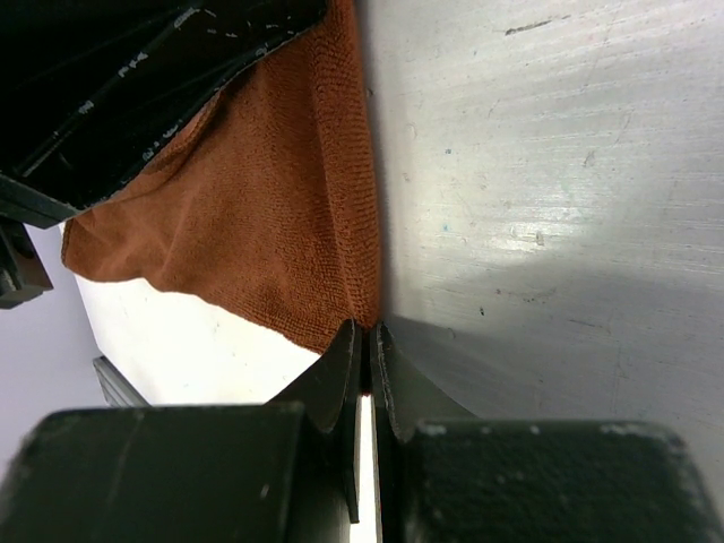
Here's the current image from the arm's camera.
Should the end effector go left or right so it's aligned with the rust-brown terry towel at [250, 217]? left
